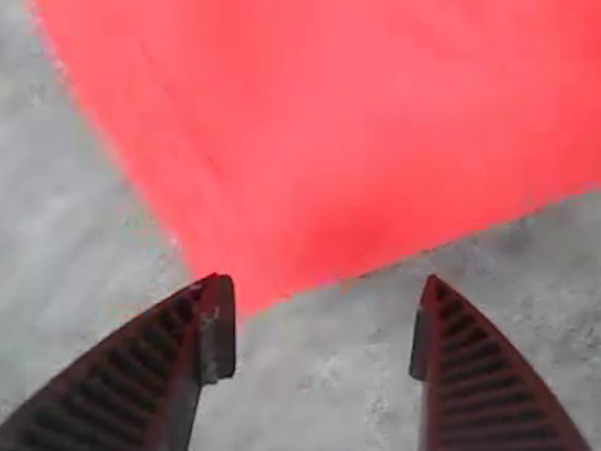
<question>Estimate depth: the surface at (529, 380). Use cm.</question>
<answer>~10.2 centimeters.</answer>
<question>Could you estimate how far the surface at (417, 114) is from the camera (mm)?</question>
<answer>~159 millimeters.</answer>
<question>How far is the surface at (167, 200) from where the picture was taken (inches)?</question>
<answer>~6.4 inches.</answer>
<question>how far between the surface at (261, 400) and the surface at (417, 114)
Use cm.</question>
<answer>~8.8 centimeters.</answer>
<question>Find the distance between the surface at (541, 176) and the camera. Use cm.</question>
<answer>~16.8 centimeters.</answer>
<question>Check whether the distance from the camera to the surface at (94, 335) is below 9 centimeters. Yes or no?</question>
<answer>No.</answer>
